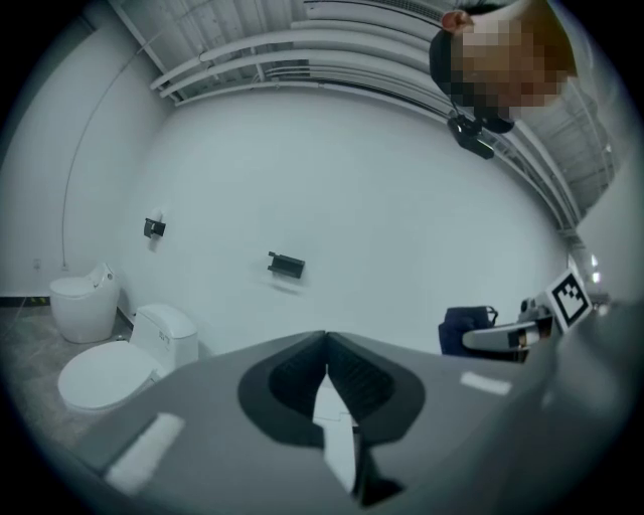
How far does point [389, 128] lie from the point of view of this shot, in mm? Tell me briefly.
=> The distance from the camera to point [389, 128] is 875 millimetres.
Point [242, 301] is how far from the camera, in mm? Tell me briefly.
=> The distance between the lens and point [242, 301] is 779 millimetres.
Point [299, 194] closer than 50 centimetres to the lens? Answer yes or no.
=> No.
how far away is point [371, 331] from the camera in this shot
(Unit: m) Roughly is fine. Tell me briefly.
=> The range from the camera to point [371, 331] is 0.75 metres.
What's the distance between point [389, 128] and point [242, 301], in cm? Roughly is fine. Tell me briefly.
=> A string stretched from point [389, 128] to point [242, 301] would measure 154 centimetres.
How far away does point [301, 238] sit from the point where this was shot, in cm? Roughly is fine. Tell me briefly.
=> The distance from the camera to point [301, 238] is 81 centimetres.
